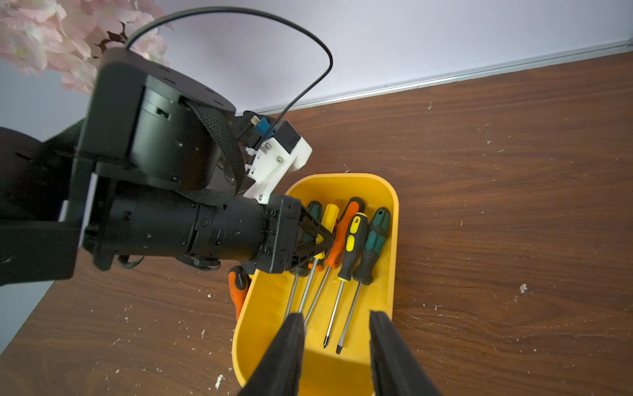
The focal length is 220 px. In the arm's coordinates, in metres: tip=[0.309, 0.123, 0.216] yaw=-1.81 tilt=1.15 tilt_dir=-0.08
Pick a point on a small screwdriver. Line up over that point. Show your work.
Small screwdriver: at (379, 224)
Spot straight below the gripper: (327, 325)
Gap right in the picture ≈ 0.018 m
Gap up in the picture ≈ 0.140 m
Picture right, in the arm's axes = (cos(yaw), sin(yaw)) = (cos(-1.81), sin(-1.81)) = (-0.237, -0.972)
Picture up, in the arm's axes = (-sin(yaw), cos(yaw)) = (0.972, -0.237)
Move = gap right * picture right + gap up * picture up = 0.018 * (-0.237, -0.972) + 0.140 * (0.972, -0.237) = (0.132, -0.051) m
Target = tip + move = (0.309, 0.123) + (0.132, -0.051) = (0.441, 0.072) m
Length of the move = sqrt(0.132^2 + (-0.051)^2) = 0.142 m
Lined up to begin with (within 0.02 m)? 0.142 >= 0.02, so no
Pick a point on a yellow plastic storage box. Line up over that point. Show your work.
Yellow plastic storage box: at (335, 374)
Spot straight below the gripper: (327, 325)
Gap right in the picture ≈ -0.055 m, ignoring height (the point only appears right of the landing spot because of the viewpoint)
Gap up in the picture ≈ -0.011 m
Picture right, in the arm's axes = (cos(yaw), sin(yaw)) = (cos(-1.81), sin(-1.81)) = (-0.237, -0.972)
Picture up, in the arm's axes = (-sin(yaw), cos(yaw)) = (0.972, -0.237)
Move = gap right * picture right + gap up * picture up = -0.055 * (-0.237, -0.972) + (-0.011) * (0.972, -0.237) = (0.002, 0.056) m
Target = tip + move = (0.309, 0.123) + (0.002, 0.056) = (0.311, 0.179) m
Length of the move = sqrt(0.002^2 + 0.056^2) = 0.056 m
Lined up to begin with (within 0.02 m)? 0.056 >= 0.02, so no
